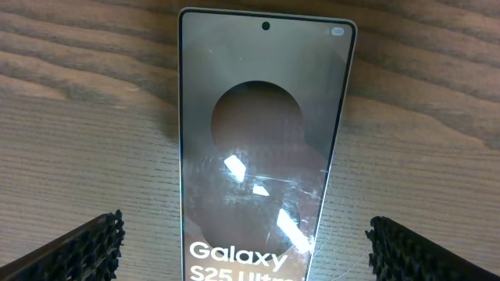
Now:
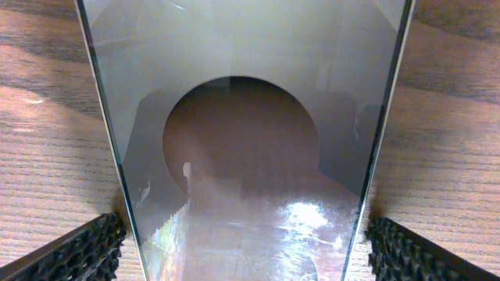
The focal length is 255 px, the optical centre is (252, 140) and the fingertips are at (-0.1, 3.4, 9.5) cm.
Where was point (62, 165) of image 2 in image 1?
[138, 132]
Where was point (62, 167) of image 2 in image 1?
[138, 134]
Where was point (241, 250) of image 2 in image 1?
[250, 196]
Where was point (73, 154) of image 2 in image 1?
[147, 125]
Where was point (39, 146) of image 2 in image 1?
[127, 118]
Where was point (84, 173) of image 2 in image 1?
[152, 139]
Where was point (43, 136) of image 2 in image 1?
[131, 112]
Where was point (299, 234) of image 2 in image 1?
[289, 185]
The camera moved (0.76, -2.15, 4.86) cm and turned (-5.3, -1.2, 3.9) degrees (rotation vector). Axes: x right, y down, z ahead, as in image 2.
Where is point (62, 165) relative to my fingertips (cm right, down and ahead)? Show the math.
Same point in image 1: (138, 132)
Lens distortion: small
Corrected for the turn = (138, 132) rotated by (5.3, 1.2, -3.9) degrees = (143, 116)
Shift in x = 143 - 62 = 81 px
Pixels from centre = 143 - 252 = -109 px
Depth = (focal length * move right - pixels from centre * move ahead) / shift = (255 * 0.76 - (-109) * 4.86) / 81 = (193.8 - (-529.74)) / 81 = 723.54 / 81 = 8.9 cm
Right of the camera = (x - centre x) * depth / focal length = (62 - 252) * 8.9 / 255 = -6.6 cm
Down from the camera = (y - centre y) * depth / focal length = (165 - 140) * 8.9 / 255 = 0.9 cm
Offset = (right, down, depth) - fingertips = (-6.6, 0.9, 8.9) - (-0.1, 3.4, 9.5) = (-6.5, -2.5, -0.6) cm
Between the fingers? no
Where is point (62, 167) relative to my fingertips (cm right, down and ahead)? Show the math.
Same point in image 1: (138, 134)
Lens distortion: small
Corrected for the turn = (138, 134) rotated by (5.3, 1.2, -3.9) degrees = (143, 118)
Shift in x = 143 - 62 = 81 px
Pixels from centre = 143 - 252 = -109 px
Depth = (focal length * move right - pixels from centre * move ahead) / shift = (255 * 0.76 - (-109) * 4.86) / 81 = (193.8 - (-529.74)) / 81 = 723.54 / 81 = 8.9 cm
Right of the camera = (x - centre x) * depth / focal length = (62 - 252) * 8.9 / 255 = -6.6 cm
Down from the camera = (y - centre y) * depth / focal length = (167 - 140) * 8.9 / 255 = 0.9 cm
Offset = (right, down, depth) - fingertips = (-6.6, 0.9, 8.9) - (-0.1, 3.4, 9.5) = (-6.5, -2.5, -0.6) cm
Between the fingers? no
